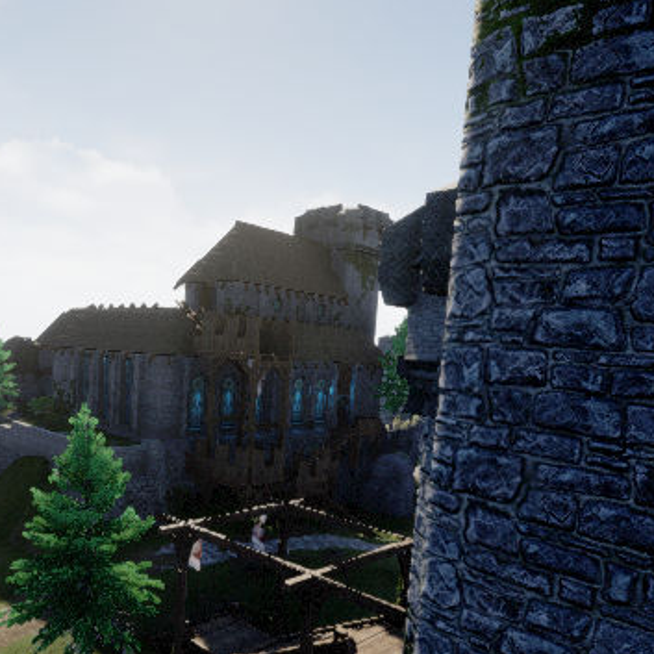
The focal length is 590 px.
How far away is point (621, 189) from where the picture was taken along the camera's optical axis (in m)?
6.76

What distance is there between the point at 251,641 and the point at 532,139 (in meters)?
22.2

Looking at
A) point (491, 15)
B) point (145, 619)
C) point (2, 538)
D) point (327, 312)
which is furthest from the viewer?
point (327, 312)

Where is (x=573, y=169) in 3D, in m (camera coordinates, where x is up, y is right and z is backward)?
(1.58, 2.50, -7.06)

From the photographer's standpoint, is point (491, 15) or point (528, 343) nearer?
point (528, 343)

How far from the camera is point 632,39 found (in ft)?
22.6

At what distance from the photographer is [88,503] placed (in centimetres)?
1874

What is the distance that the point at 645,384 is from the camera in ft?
21.0

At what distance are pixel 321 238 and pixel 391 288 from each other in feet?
154

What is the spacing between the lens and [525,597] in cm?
681

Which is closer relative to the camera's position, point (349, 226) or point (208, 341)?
point (208, 341)

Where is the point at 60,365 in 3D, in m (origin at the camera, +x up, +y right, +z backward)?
(-3.25, -22.36, -46.62)

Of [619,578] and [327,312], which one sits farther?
[327,312]

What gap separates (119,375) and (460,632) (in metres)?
37.5

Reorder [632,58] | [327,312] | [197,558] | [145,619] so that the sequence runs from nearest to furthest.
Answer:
1. [632,58]
2. [197,558]
3. [145,619]
4. [327,312]

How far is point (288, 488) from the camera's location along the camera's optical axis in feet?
133

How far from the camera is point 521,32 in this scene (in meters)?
7.56

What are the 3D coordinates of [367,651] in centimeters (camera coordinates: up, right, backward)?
(-1036, 127, -1809)

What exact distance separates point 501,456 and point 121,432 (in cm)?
3728

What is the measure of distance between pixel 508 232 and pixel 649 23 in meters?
2.19

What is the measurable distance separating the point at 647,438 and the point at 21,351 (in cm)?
5854

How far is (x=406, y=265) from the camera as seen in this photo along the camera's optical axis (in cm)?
1471

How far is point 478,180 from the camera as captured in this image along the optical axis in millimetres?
7726
